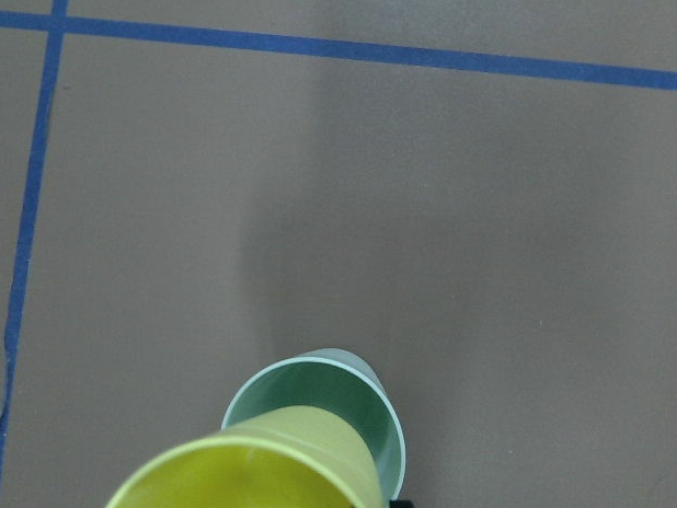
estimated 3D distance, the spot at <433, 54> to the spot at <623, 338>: 191 millimeters
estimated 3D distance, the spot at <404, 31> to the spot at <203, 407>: 247 millimeters
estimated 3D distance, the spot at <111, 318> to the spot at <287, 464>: 168 millimeters
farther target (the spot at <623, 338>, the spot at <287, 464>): The spot at <623, 338>
